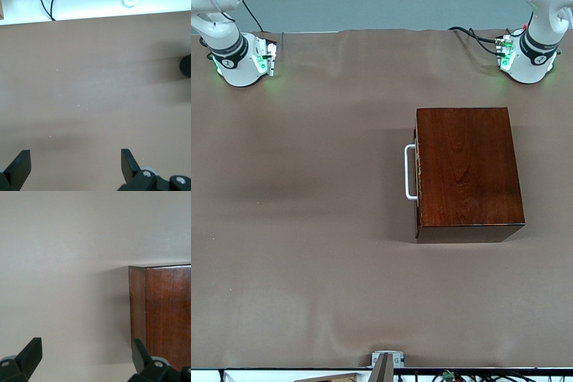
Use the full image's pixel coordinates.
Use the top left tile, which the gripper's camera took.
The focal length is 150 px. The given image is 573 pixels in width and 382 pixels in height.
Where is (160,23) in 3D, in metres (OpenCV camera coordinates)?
(0.275, -0.308, 0.667)

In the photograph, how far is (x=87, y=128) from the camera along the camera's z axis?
63.6 centimetres

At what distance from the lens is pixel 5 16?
63.4 centimetres

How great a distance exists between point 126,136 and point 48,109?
339 millimetres

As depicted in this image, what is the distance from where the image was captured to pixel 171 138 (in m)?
0.653

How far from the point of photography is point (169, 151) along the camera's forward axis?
650 mm

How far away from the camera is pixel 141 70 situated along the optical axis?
0.656 m

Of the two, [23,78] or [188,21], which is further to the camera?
[188,21]

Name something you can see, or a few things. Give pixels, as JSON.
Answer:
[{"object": "cable", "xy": [52, 18]}]

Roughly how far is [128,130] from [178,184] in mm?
564

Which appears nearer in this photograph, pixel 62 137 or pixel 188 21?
pixel 62 137

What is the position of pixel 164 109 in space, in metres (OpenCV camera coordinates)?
(0.286, 0.057, 0.655)

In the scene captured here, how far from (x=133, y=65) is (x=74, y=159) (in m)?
0.461

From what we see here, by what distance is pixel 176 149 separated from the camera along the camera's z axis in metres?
0.652

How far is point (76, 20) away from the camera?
2.128 feet

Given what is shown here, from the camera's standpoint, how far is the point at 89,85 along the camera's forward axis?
64.3 centimetres

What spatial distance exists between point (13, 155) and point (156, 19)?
833 mm
